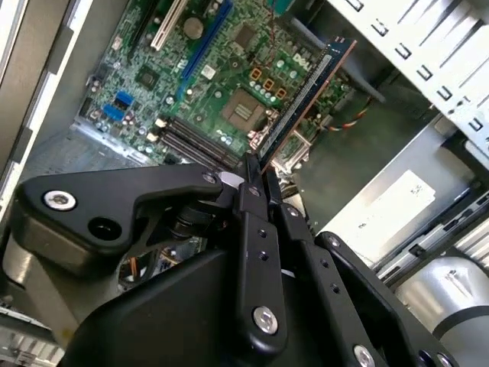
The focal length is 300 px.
Width-wise, the processor chip @ (243,111) comes in at 4.3 cm.
